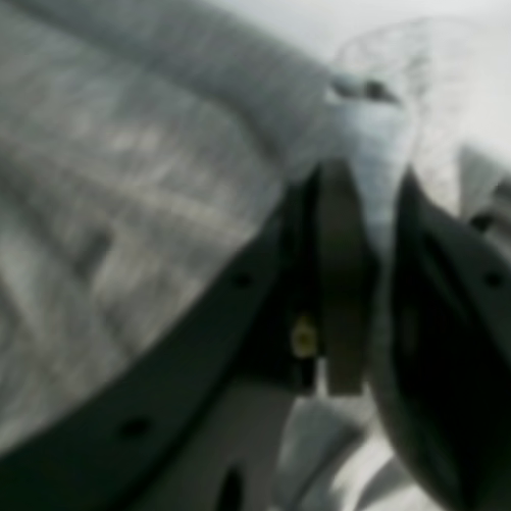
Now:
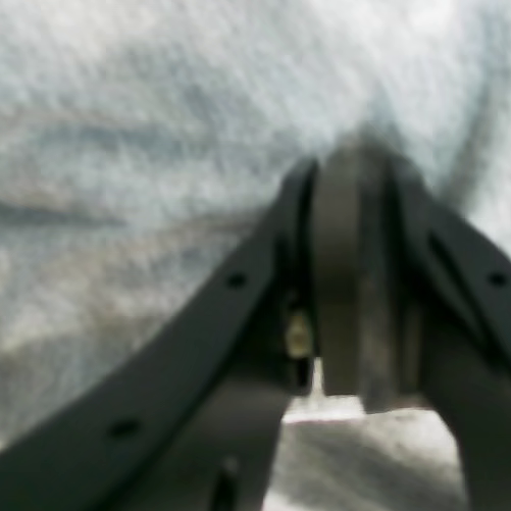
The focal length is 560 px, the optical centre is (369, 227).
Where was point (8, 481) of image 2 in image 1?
on the gripper
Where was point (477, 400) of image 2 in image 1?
on the gripper
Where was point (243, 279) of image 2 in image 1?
on the gripper
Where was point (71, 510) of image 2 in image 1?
on the gripper
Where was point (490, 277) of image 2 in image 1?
on the gripper
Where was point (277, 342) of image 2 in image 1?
on the gripper
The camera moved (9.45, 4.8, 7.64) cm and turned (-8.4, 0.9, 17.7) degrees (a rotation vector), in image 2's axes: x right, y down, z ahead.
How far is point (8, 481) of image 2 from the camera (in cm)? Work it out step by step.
Match in image 1: it moves with the camera, so can't triangulate
Depth: about 5.1 cm
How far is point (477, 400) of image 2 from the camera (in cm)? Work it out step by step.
Match in image 1: it moves with the camera, so can't triangulate
Depth: about 7.8 cm
